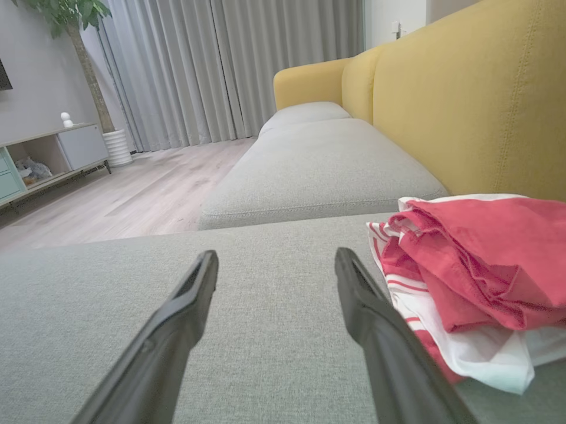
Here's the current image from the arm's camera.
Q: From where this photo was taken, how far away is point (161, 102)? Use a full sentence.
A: Point (161, 102) sits 355 centimeters from the camera.
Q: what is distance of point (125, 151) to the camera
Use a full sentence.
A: The photo places point (125, 151) at a depth of 311 centimeters.
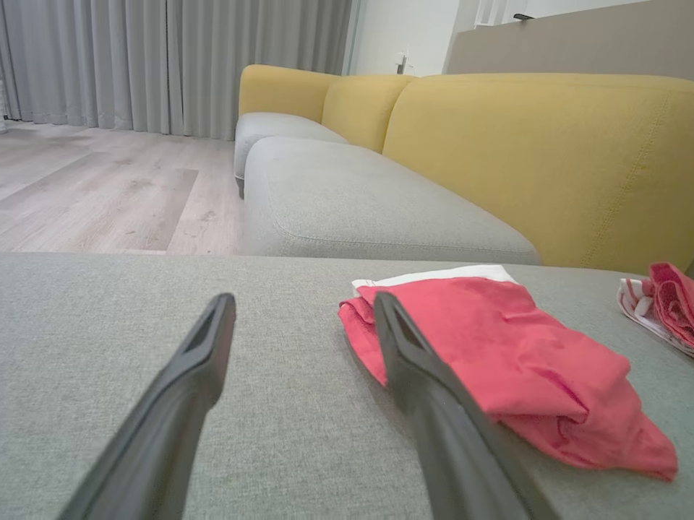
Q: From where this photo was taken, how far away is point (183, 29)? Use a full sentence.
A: Point (183, 29) sits 283 centimeters from the camera.
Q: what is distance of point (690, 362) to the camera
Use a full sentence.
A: The photo places point (690, 362) at a depth of 34 centimeters.
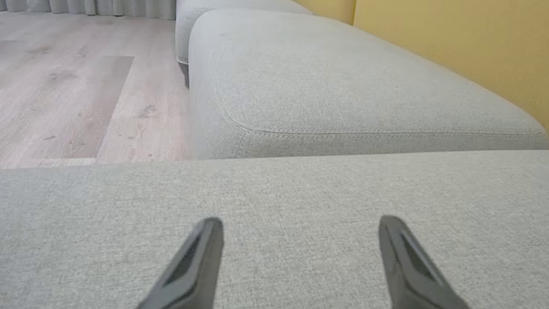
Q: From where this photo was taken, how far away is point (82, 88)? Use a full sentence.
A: Point (82, 88) sits 163 centimeters from the camera.
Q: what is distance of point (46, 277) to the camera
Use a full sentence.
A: The photo places point (46, 277) at a depth of 19 centimeters.
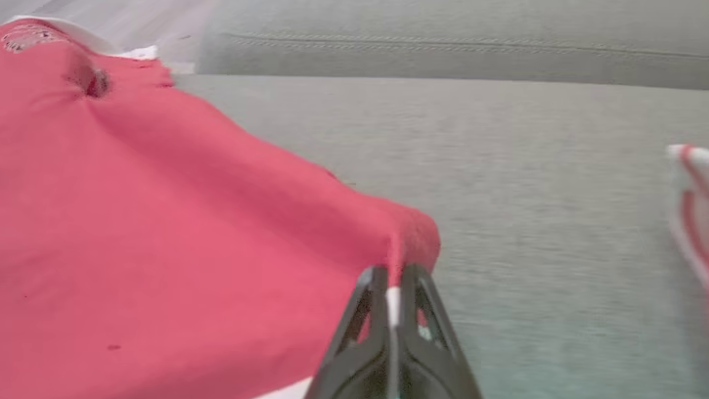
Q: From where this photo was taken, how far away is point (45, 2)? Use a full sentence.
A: Point (45, 2) sits 159 centimeters from the camera.
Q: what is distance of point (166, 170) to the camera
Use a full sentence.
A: The photo places point (166, 170) at a depth of 18 centimeters.
